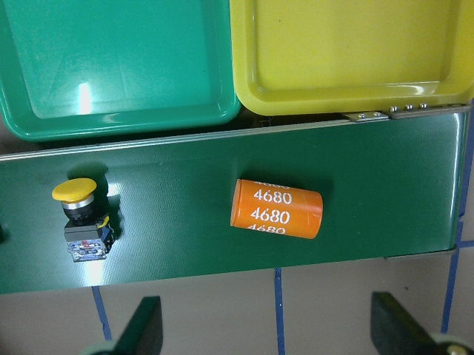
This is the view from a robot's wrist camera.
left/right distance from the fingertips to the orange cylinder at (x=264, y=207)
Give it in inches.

right by 0.4

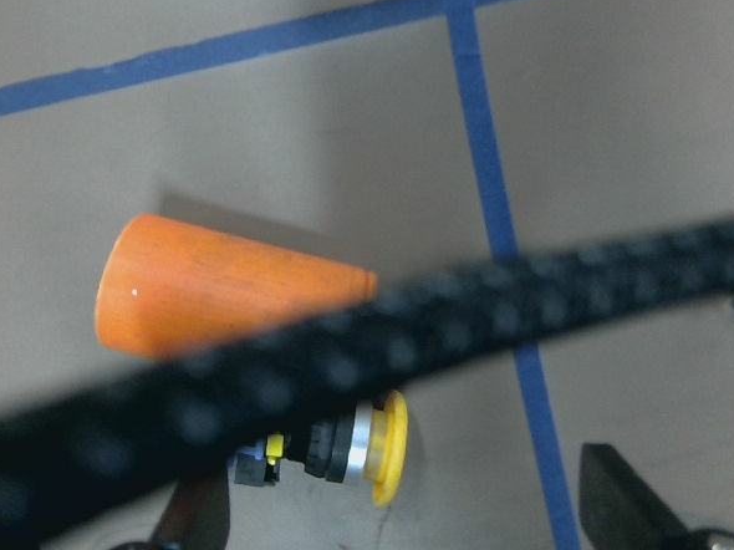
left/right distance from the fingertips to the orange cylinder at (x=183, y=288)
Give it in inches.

left by 2.5

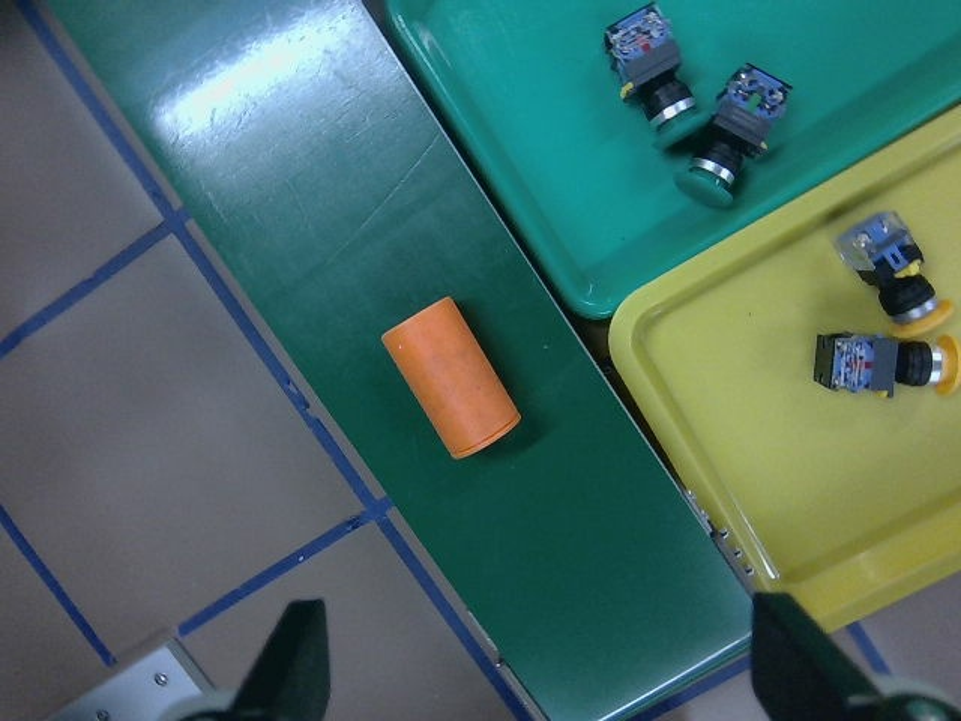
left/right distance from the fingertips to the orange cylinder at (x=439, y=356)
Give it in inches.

left by 1.4

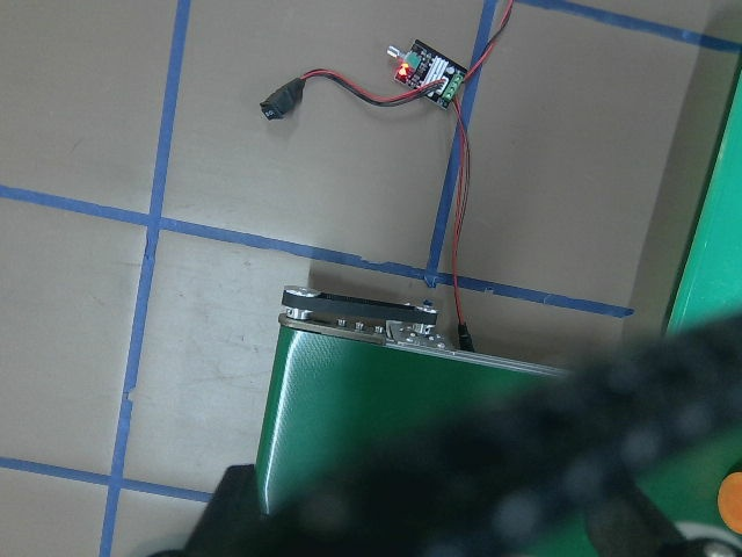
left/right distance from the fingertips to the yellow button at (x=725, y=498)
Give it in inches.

right by 10.5

